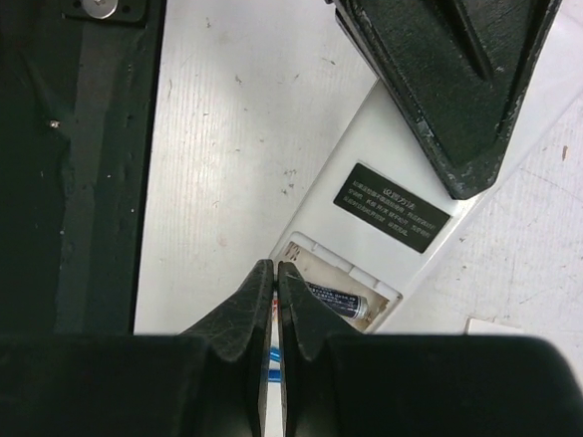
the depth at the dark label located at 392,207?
Relative to the camera, the dark label located at 392,207 sits at a depth of 13.2 cm.
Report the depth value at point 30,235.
Seen from the camera, point 30,235 lies at a depth of 32.2 cm.
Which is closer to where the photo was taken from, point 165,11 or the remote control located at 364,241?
For point 165,11 versus the remote control located at 364,241, closer to the camera is the remote control located at 364,241.
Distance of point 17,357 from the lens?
The camera sees point 17,357 at a depth of 3.2 cm.
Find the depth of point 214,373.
The distance between the lens and point 214,373 is 4.3 cm.
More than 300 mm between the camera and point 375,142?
Nope
